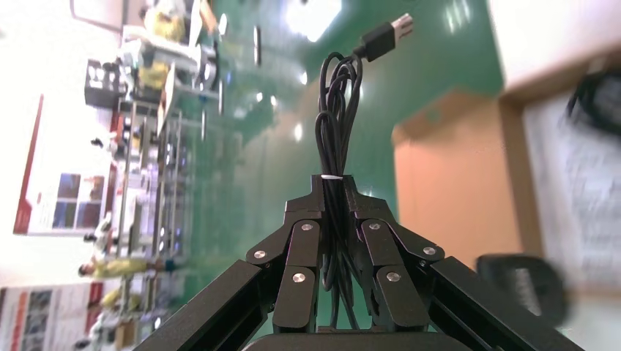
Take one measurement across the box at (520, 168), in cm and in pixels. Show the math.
True span: about 20.2 cm
Endpoints: (500, 96), (545, 255)
Span in pixels = sqrt((545 - 500)^2 + (255 - 96)^2) = 165 px
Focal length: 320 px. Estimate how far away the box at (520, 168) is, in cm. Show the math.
Distance from the camera = focal length * true span / span in pixels = 320 * 20.2 / 165 = 39.2 cm
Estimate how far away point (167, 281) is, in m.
4.64
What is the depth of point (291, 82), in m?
2.44
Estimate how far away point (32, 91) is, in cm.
452.3
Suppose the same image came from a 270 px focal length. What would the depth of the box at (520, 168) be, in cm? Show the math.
Distance from the camera = focal length * true span / span in pixels = 270 * 20.2 / 165 = 33.1 cm
